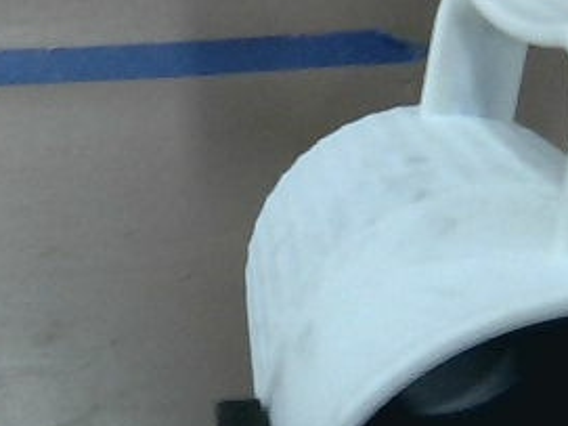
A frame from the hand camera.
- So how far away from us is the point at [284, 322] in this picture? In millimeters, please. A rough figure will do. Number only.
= 160
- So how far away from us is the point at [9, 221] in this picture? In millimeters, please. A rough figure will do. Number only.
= 281
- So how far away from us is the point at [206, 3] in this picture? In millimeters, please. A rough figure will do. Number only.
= 273
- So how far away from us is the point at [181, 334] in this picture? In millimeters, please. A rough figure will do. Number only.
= 296
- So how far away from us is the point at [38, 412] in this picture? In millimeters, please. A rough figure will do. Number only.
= 296
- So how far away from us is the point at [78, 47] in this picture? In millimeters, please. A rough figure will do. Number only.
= 272
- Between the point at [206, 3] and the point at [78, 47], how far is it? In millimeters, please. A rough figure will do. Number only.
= 39
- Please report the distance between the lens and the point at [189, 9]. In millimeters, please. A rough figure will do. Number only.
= 273
